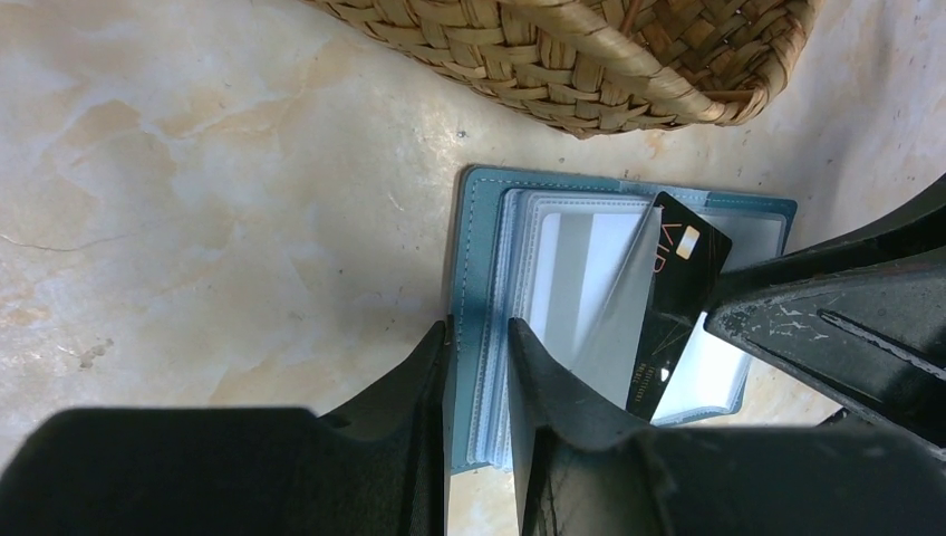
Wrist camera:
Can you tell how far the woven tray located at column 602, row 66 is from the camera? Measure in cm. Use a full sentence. In this image, the depth of the woven tray located at column 602, row 66 is roughly 8.6 cm.
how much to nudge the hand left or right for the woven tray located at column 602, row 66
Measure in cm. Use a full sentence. The off-center distance of the woven tray located at column 602, row 66 from the gripper centerline is 2.2 cm right.
